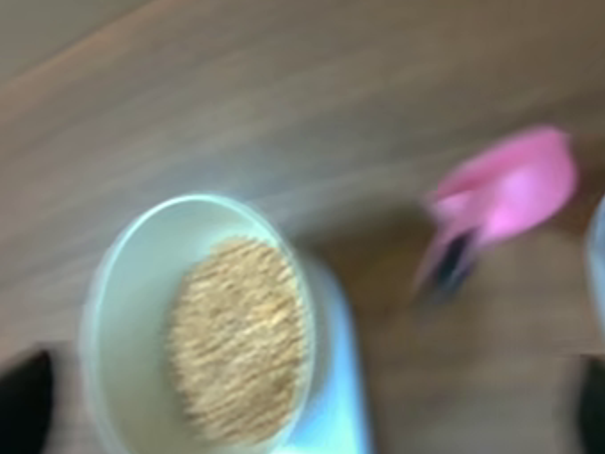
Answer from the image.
Query: I need the distance between the fingertips and the bowl at column 159, row 451. Give it in centimetres.
Result: about 30.7 centimetres
Query: I need the distance between the fingertips and the pink plastic scoop at column 511, row 186. Give it in centimetres.
Result: about 25.4 centimetres
